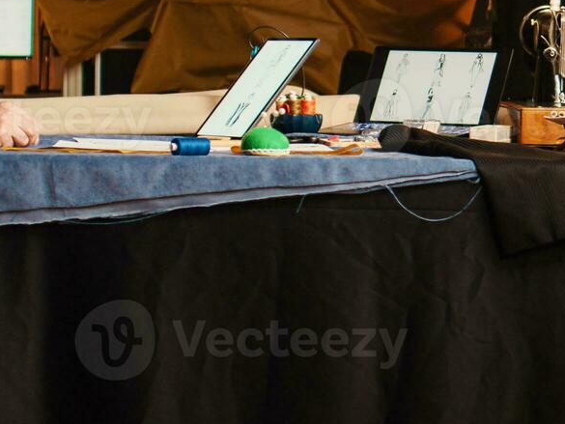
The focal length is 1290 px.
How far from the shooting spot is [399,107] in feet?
10.3

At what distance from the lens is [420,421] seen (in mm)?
2320

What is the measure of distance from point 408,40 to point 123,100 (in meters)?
1.88

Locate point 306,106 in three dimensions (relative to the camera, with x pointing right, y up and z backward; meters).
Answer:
(0.05, 0.23, -2.86)

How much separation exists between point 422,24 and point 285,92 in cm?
212

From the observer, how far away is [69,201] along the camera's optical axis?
2282 mm

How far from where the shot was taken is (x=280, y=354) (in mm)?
2339

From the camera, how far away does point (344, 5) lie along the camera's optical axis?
16.1 ft

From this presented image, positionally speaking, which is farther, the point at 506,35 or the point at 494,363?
the point at 506,35

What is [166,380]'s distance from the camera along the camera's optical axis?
2343mm

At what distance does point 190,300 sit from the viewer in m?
2.35

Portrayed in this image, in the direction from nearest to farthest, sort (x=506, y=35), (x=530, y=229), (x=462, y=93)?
(x=530, y=229), (x=462, y=93), (x=506, y=35)

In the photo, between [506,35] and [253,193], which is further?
[506,35]

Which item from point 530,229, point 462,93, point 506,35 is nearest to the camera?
point 530,229

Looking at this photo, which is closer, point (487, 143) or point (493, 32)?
point (487, 143)

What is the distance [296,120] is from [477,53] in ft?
1.94

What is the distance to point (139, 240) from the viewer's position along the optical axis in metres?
2.34

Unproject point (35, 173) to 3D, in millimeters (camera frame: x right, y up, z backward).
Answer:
(-427, 68, -2276)

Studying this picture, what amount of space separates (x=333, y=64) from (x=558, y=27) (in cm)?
196

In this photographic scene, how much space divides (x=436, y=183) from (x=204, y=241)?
429 millimetres

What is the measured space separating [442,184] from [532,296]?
0.26 m

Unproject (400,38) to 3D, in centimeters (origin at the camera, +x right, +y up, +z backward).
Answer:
(45, 66, -489)

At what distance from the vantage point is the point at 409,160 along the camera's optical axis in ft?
7.49
